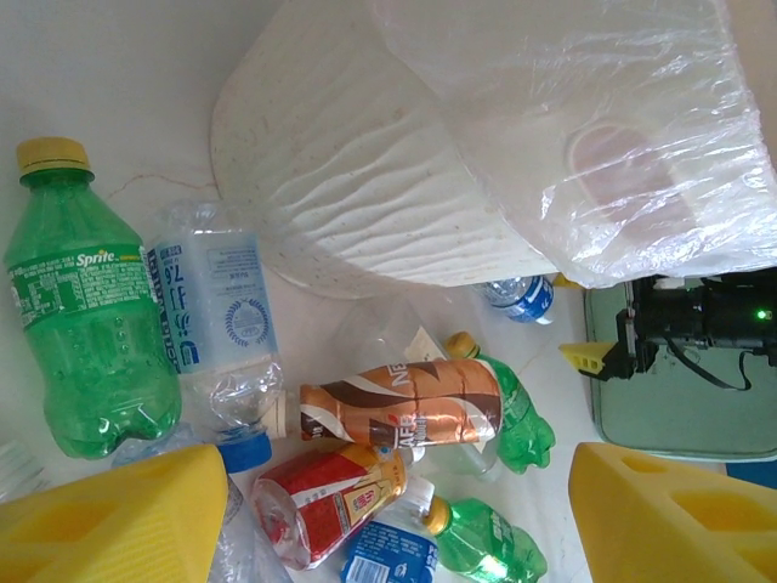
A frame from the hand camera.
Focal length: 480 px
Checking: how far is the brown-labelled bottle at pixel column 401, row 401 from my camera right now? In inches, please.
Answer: 12.3 inches.
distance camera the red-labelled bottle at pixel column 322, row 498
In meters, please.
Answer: 0.294 meters.
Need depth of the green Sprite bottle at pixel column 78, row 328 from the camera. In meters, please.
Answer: 0.220 meters.
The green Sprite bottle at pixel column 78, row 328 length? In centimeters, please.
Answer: 15.6 centimeters.
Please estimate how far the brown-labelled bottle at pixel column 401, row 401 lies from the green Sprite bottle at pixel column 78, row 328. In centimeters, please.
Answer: 18.7 centimeters.
